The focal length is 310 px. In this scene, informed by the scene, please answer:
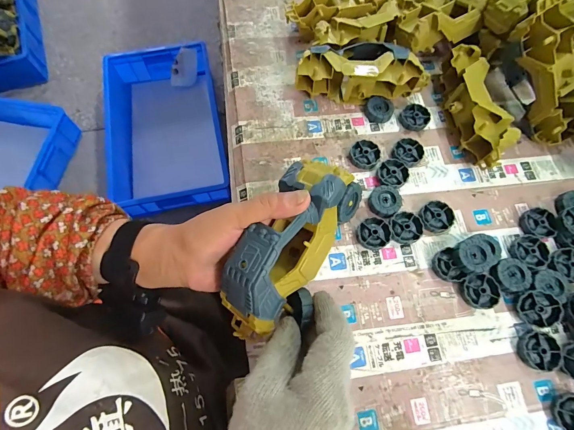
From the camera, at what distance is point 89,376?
0.215m

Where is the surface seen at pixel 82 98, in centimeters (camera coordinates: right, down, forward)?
(-87.9, -49.9, 134.8)

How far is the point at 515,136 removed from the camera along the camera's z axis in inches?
14.75

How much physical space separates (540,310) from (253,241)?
321mm

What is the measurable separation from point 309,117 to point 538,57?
28.0 cm

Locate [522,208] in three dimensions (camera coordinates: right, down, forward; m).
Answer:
(0.299, -0.008, 0.399)

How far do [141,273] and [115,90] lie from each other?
127.5 cm

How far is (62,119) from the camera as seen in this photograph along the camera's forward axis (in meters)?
1.150

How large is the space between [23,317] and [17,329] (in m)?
0.012

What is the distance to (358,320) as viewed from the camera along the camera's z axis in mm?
346

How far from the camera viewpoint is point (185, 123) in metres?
1.277

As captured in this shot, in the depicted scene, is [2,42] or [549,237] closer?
[549,237]

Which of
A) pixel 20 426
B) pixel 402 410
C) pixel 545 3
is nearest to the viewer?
pixel 20 426

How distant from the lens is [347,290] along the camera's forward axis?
0.357 m

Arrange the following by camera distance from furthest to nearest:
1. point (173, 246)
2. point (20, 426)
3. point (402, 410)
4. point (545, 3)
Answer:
point (545, 3)
point (402, 410)
point (173, 246)
point (20, 426)

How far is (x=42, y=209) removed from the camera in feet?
0.945

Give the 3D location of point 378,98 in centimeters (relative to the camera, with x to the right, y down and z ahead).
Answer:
(13.0, -16.5, 44.4)

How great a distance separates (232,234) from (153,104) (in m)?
1.240

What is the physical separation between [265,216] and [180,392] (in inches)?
7.11

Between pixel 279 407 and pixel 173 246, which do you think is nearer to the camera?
pixel 279 407

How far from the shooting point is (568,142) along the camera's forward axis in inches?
17.08

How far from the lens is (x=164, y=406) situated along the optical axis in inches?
10.28
